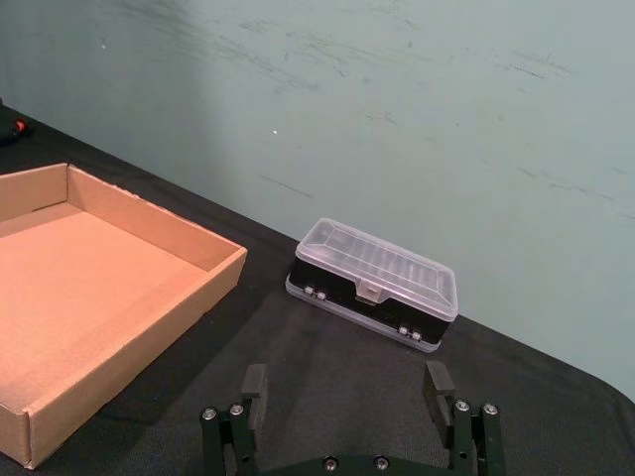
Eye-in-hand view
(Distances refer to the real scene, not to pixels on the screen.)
Calculate the distance from point column 382, row 371 to point column 588, row 80.
50.6 centimeters
I want to know how far point column 382, row 371 is from the camera.
32.0 centimeters
Has point column 68, row 337 got more than 53 centimeters of space between it and the camera? True or false?
False
point column 615, row 284 or point column 557, row 388 nearer to camera
Point column 557, row 388
Does point column 265, row 318 or point column 601, row 212 sit farther from the camera?
Point column 601, row 212
depth from camera for point column 588, row 80
53.3 centimeters
Please give distance of point column 601, row 212 from point column 68, row 337.
68.0 centimeters
What's the 3D distance point column 265, row 318 to point column 615, row 284?
58.0 centimeters
